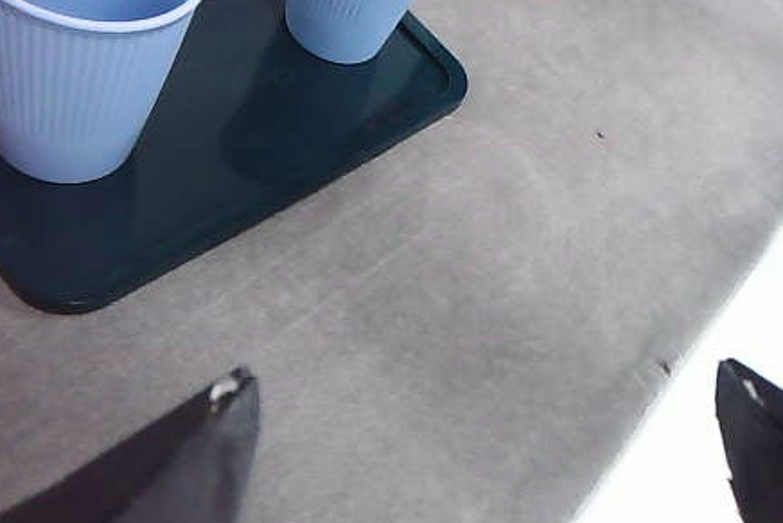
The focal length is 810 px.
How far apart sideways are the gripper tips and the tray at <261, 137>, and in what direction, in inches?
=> Left: 4.5 inches.
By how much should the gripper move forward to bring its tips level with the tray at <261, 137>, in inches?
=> 11.2 inches.
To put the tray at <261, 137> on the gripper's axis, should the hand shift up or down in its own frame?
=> Down.
